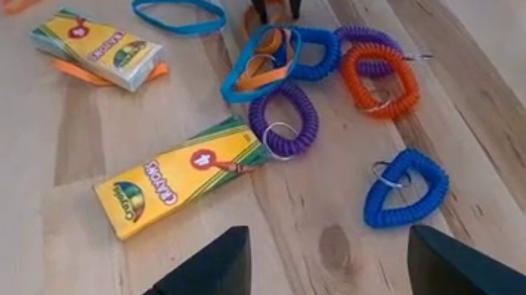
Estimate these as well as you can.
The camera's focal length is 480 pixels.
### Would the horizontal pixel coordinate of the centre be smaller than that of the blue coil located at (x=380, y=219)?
Yes.

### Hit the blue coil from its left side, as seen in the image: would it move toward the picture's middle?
No.

